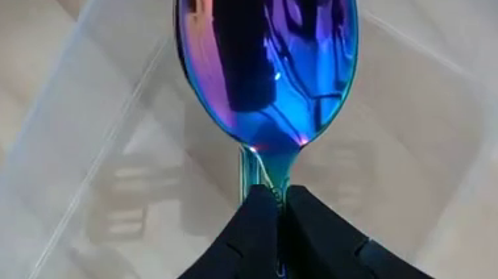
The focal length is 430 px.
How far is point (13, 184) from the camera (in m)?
0.152
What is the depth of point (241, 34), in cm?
10.4
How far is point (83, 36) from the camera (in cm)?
15.0
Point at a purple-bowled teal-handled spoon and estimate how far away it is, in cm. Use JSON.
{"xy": [266, 20], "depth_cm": 10.4}
